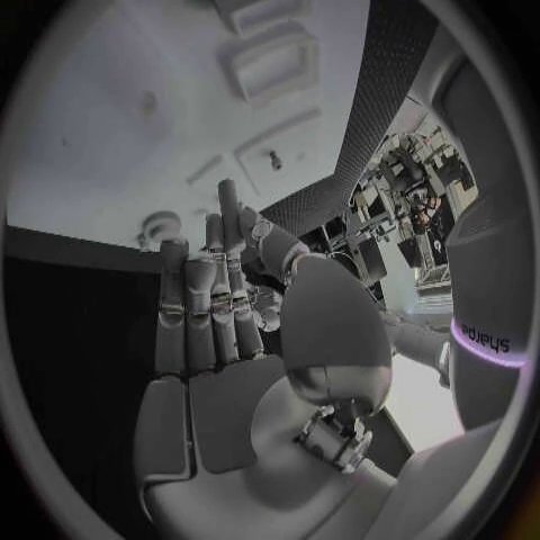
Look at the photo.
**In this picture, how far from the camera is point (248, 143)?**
15.1 cm

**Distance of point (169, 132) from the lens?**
9.8 cm

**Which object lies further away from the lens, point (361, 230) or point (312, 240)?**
Point (312, 240)

